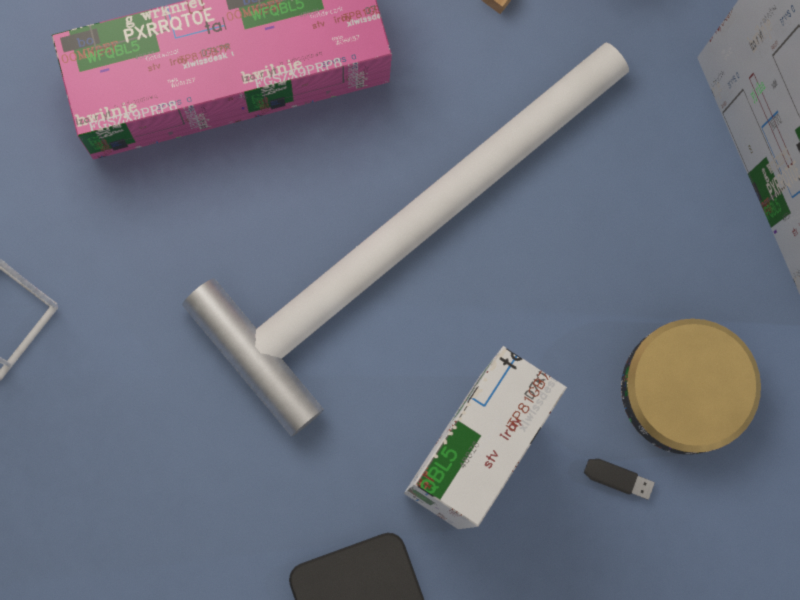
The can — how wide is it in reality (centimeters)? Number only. 8.7
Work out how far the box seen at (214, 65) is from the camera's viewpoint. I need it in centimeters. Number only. 108.1
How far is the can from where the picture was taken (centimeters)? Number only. 109.5
